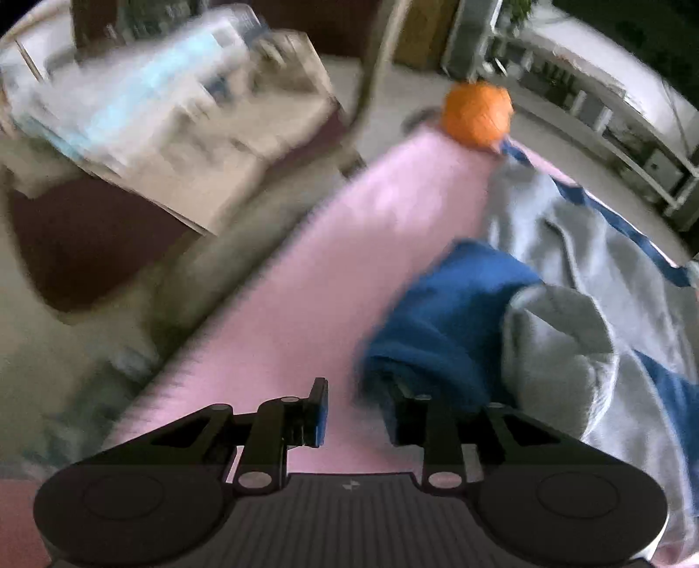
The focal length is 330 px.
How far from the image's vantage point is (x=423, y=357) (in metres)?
0.162

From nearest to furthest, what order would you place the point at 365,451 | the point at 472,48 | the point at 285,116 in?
the point at 365,451 → the point at 285,116 → the point at 472,48

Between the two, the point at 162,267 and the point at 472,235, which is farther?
the point at 472,235

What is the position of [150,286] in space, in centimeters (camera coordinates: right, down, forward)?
(-15.3, -1.5, 21.5)

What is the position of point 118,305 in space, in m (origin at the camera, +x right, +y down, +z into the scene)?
(-0.177, 0.000, 0.201)

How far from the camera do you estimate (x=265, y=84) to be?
0.889ft

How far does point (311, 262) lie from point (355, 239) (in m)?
0.045

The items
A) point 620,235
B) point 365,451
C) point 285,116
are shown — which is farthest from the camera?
point 620,235

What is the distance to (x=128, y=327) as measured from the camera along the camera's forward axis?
0.208 m

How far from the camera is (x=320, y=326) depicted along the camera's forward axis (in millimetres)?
224

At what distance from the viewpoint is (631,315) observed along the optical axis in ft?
0.918

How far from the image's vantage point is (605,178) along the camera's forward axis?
4.538ft

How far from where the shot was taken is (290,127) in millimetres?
262

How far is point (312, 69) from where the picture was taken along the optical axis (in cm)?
27.0

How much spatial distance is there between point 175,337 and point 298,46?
302mm

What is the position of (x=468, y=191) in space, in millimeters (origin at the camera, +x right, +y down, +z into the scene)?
(133, -131, 338)

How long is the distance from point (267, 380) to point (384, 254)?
139 millimetres

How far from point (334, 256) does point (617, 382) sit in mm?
295

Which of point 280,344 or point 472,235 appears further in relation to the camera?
point 472,235

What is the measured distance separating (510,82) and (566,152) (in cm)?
58.6

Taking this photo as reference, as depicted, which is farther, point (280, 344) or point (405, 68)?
point (405, 68)

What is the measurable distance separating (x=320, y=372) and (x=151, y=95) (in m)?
0.258

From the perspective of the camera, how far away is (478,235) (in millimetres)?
300
